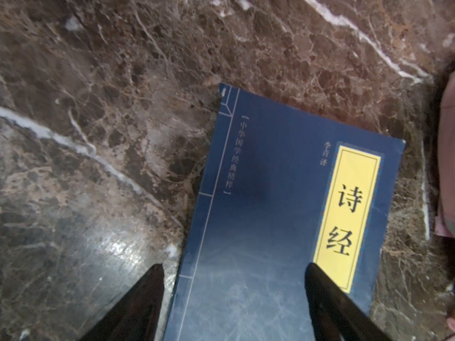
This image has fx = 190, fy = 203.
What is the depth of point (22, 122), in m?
0.106
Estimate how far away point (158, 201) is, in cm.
12.3
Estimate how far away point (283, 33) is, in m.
0.139
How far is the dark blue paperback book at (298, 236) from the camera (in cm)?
13.1
